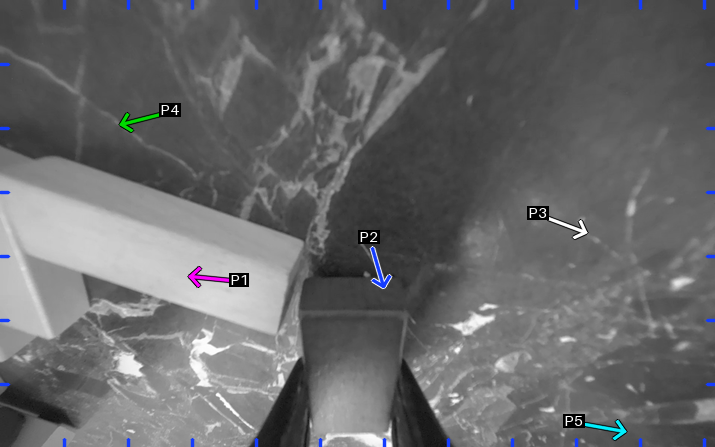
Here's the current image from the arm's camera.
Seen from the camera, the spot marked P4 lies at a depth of 6.5cm.
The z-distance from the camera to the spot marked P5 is 9.8cm.
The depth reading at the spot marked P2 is 7.1cm.
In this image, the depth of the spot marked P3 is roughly 6.3cm.
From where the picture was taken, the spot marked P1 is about 6.8cm away.
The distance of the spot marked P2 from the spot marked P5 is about 11.7cm.
